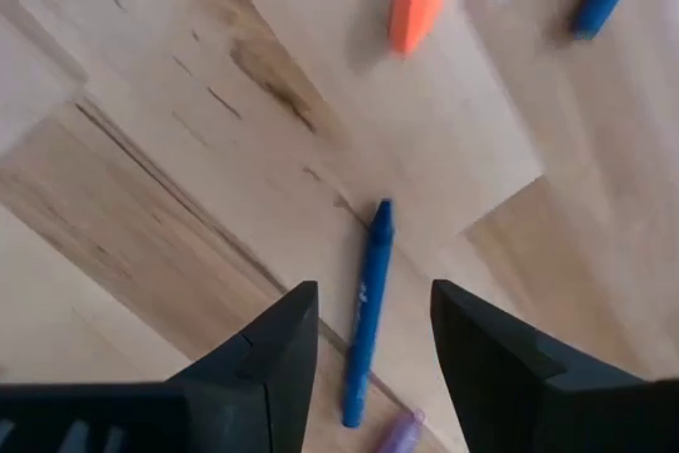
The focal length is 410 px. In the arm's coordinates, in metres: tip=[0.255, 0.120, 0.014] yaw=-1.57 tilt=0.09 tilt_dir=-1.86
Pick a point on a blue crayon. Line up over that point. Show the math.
Blue crayon: pixel (381, 228)
Where the gripper would land: (366, 256)
Offset right in the picture ≈ 0.005 m
Offset up in the picture ≈ 0.010 m
Picture right, in the arm's axes = (cos(yaw), sin(yaw)) = (cos(-1.57), sin(-1.57)) = (0.001, -1.000)
Picture up, in the arm's axes = (-sin(yaw), cos(yaw)) = (1.000, 0.001)
Move = offset right × picture right + offset up × picture up = 0.005 × (0.001, -1.000) + 0.010 × (1.000, 0.001) = (0.010, -0.005) m
Goal = tip + move = (0.255, 0.120) + (0.010, -0.005) = (0.265, 0.115) m
Distance to move = √(0.010² + (-0.005)²) = 0.011 m
Lined up before the move (within 0.02 m)? 0.011 < 0.02, so yes
